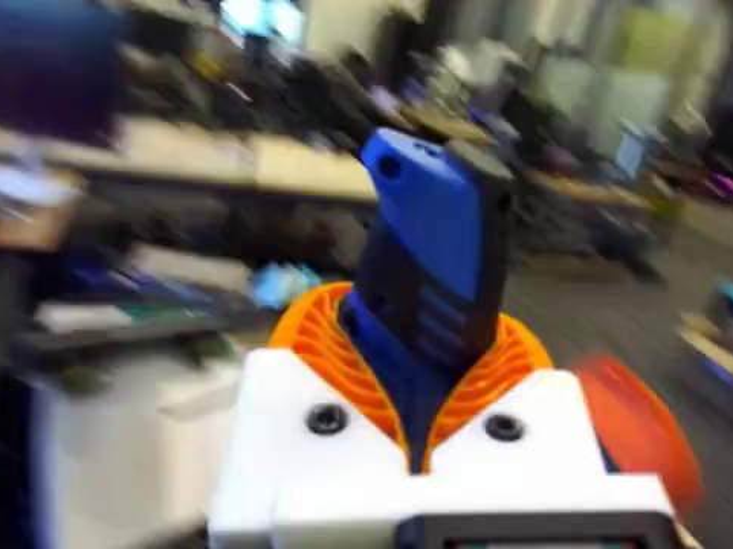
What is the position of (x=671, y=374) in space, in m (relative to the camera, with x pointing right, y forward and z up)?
(1.927, 3.418, -0.635)

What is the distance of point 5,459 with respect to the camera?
31.6 centimetres

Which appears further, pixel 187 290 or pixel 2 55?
pixel 2 55

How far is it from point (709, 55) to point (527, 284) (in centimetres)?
338.5

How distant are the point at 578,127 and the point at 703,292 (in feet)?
6.87

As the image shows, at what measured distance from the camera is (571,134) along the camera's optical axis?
557.5 centimetres

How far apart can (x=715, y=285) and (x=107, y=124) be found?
5.91 m

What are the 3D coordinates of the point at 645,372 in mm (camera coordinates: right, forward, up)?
(1733, 3372, -614)

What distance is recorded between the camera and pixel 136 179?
6.770 feet

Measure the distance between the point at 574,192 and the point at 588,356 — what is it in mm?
1497

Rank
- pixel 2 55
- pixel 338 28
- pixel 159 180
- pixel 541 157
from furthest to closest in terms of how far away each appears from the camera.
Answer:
pixel 338 28 > pixel 541 157 > pixel 159 180 > pixel 2 55

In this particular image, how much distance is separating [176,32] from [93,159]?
10.060 feet

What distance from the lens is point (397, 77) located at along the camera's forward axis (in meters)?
5.39

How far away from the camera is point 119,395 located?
0.30m

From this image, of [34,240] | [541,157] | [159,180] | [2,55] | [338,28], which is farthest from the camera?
[338,28]

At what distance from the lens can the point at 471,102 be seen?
16.415ft

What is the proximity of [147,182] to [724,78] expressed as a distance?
6.16 metres

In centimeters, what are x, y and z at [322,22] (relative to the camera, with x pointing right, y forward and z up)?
(-38.7, 503.9, 227.8)

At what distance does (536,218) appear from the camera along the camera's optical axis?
510.2cm

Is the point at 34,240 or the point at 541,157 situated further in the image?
the point at 541,157

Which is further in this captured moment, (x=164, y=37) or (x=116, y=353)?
(x=164, y=37)

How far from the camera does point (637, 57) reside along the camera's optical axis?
17.903 feet

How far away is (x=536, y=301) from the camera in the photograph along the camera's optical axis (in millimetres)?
4182
